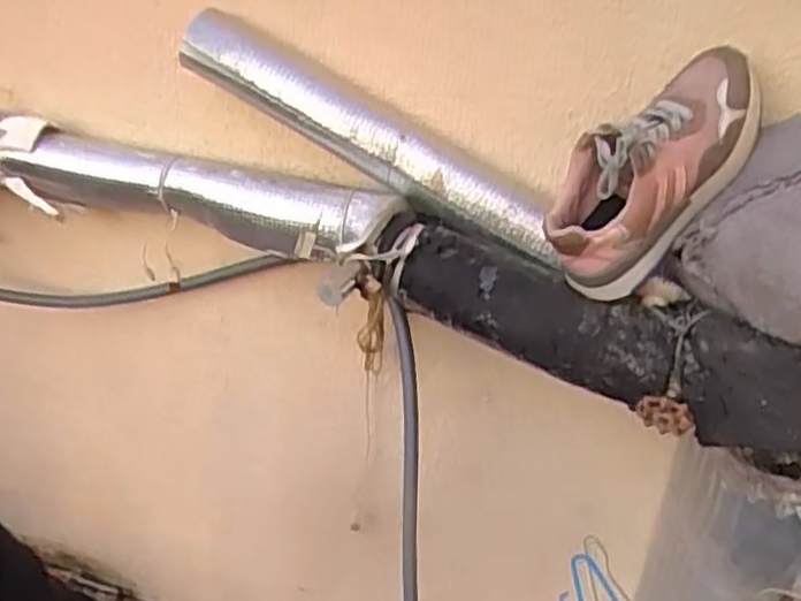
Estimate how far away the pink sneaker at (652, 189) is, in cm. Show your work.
Edge pixels: (746, 55), (561, 266)
Physical span across the view: about 24.6 cm
Span in the image = sqrt((746 - 561)^2 + (266 - 55)^2) = 281 px
Focal length: about 810 px
Distance from the camera = focal length * physical span / span in the image = 810 * 24.6 / 281 = 70.9 cm
